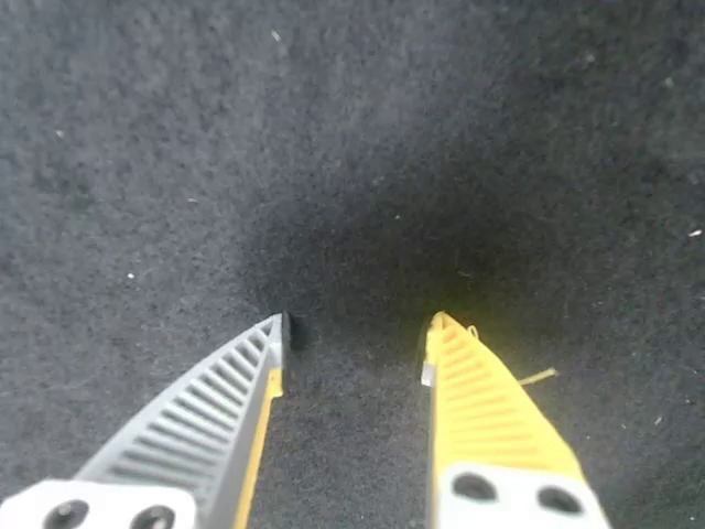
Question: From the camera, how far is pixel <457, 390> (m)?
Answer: 0.101 metres

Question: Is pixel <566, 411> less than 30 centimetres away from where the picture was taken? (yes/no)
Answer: Yes

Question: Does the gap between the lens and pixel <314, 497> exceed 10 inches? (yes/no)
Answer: No

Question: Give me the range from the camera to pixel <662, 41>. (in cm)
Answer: 11.5 centimetres

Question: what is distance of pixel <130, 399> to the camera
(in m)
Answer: 0.172 metres

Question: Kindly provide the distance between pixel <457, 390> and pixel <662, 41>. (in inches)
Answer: 3.6 inches

